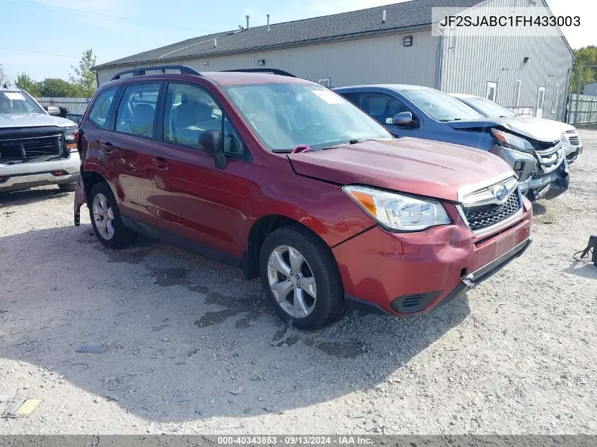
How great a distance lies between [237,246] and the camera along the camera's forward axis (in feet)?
12.4

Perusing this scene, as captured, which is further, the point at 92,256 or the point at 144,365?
the point at 92,256

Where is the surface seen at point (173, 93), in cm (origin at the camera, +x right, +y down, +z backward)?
(-112, -117, -434)

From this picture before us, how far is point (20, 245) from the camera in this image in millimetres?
5828

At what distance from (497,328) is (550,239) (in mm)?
2596

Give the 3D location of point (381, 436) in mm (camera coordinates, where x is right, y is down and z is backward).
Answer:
(429, 1094, -2488)

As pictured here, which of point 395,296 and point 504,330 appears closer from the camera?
point 395,296

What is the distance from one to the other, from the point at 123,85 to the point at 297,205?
2948mm

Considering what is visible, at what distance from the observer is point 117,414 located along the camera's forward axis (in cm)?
268

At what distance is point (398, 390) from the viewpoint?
9.36 feet

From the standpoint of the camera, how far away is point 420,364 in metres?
3.10

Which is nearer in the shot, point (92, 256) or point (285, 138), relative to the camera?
point (285, 138)

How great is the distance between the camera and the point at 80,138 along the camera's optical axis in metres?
5.61

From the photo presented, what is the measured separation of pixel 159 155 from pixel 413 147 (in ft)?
7.28

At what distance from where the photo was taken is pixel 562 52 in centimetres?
2566

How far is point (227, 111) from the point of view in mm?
3777

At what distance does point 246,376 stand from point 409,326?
1.29 metres

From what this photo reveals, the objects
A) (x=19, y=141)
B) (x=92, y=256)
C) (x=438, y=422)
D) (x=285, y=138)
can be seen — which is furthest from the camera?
(x=19, y=141)

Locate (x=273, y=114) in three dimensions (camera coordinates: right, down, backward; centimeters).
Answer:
(-20, -89, -394)

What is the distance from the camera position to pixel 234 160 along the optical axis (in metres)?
3.69

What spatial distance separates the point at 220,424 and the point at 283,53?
810 inches

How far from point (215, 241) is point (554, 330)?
8.62 feet

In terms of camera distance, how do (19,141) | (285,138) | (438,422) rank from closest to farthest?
(438,422) → (285,138) → (19,141)
